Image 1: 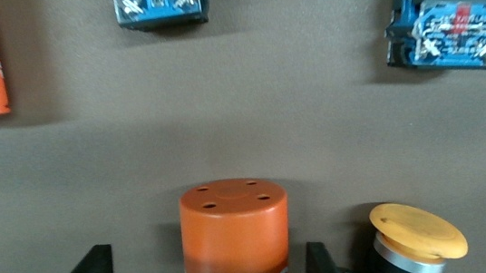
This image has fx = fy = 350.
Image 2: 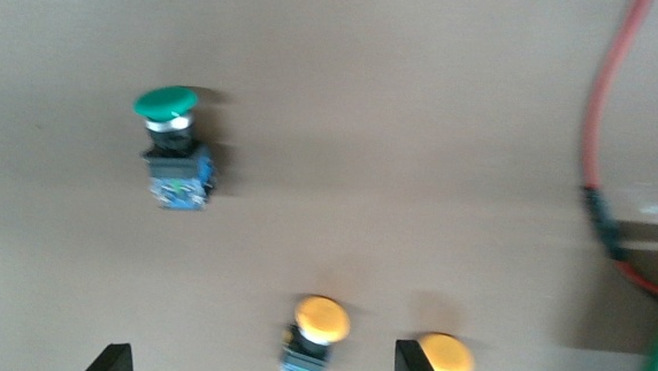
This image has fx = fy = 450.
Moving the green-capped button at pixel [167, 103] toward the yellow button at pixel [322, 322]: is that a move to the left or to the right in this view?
Right.
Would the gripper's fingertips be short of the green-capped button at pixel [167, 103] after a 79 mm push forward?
Yes.
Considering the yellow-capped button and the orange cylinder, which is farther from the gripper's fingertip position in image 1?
The yellow-capped button.
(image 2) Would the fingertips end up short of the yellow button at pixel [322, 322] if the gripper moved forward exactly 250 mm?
No.
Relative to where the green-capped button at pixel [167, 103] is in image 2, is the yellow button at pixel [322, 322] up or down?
Down.
